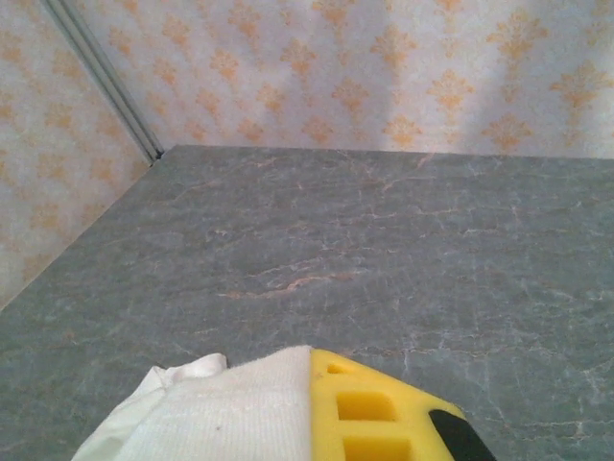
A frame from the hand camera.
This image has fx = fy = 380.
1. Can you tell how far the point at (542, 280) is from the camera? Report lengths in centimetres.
37.2 cm
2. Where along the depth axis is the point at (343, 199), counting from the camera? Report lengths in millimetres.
543 mm
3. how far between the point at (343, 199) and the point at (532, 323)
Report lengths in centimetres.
28.4 cm
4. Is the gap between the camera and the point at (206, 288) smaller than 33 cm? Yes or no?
No
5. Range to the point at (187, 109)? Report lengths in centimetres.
73.0 cm
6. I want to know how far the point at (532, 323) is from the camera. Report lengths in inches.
13.6 in
